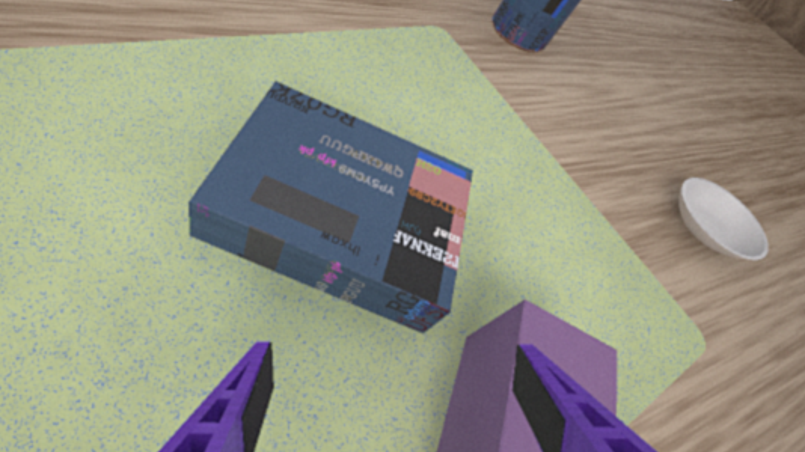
vertical distance from gripper axis to the box located at 338,208 (tool frame), in millimeters? Roughly is fine.
up 18 mm
vertical distance from gripper axis to the box located at 489,403 (tool frame), in millimeters? Roughly is fine.
down 57 mm
how far from the bowl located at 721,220 are the gripper tips right now
Answer in millimeters. Roughly is fine.
roughly 450 mm
Which side of the fingers is the box located at 338,208 on, and how far over, in millimeters? Roughly is fine.
left 24 mm
